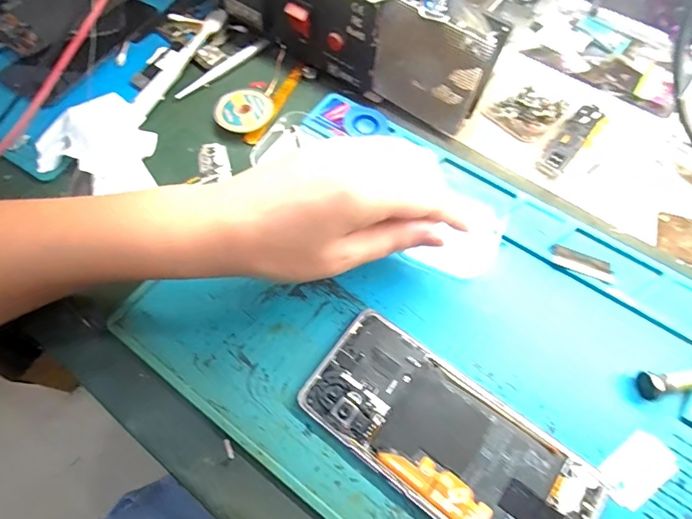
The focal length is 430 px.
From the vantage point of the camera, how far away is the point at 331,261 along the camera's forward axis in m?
0.22

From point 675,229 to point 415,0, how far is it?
239 millimetres

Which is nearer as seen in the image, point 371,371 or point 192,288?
point 371,371

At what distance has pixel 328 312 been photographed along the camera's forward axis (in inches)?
10.81

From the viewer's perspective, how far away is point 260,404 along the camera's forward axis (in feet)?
0.82

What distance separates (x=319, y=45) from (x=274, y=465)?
29.9 centimetres

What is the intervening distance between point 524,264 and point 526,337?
4.8 cm

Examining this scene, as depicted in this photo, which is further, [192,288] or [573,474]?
[192,288]

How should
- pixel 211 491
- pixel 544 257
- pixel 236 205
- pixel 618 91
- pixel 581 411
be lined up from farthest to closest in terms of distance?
pixel 618 91 → pixel 544 257 → pixel 581 411 → pixel 211 491 → pixel 236 205

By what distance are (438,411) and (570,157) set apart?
0.712 ft

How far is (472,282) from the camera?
28.2cm

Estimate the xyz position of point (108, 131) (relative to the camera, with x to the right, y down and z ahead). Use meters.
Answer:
(-0.185, -0.099, 0.323)

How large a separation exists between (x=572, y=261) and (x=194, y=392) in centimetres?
25.7

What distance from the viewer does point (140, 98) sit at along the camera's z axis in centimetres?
33.7

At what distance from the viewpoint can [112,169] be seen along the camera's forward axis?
1.038ft

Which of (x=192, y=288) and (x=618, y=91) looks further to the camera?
(x=618, y=91)

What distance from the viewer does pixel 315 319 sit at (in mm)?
272

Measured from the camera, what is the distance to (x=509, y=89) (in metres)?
0.36

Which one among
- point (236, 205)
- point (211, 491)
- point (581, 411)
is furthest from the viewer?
point (581, 411)

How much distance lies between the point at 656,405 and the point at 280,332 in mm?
223

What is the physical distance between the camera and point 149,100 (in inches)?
13.35

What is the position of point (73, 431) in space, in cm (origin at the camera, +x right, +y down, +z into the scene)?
(-62.9, 39.6, 95.1)

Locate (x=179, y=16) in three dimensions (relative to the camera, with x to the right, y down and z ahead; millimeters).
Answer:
(-152, -220, 379)
